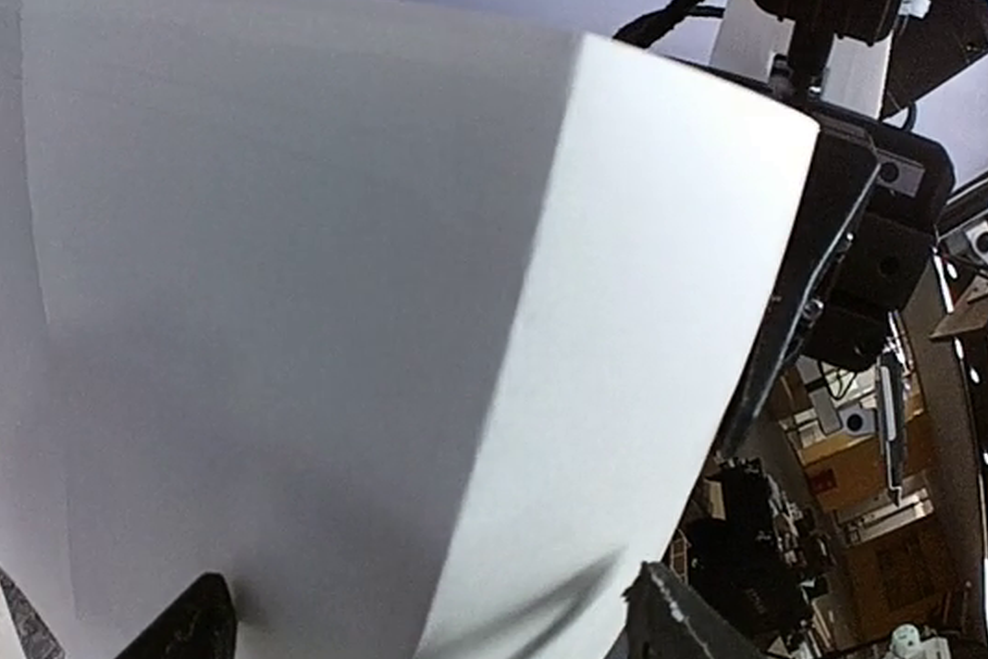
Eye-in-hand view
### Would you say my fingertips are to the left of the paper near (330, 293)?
no

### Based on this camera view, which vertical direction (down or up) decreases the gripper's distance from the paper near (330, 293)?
up

